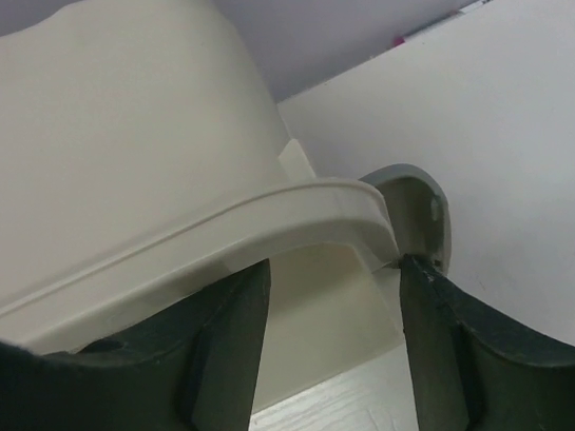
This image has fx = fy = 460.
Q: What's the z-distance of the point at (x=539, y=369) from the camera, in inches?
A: It's roughly 1.7 inches from the lens.
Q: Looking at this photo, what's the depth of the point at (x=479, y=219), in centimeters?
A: Around 28.8 centimeters.
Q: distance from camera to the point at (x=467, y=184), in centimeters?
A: The point at (x=467, y=184) sits about 29.5 centimeters away.
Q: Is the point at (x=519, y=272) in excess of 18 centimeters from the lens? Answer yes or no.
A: yes
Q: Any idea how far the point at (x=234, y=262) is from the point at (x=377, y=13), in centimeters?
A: Just about 24.8 centimeters.
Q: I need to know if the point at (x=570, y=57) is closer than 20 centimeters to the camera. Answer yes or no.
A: no
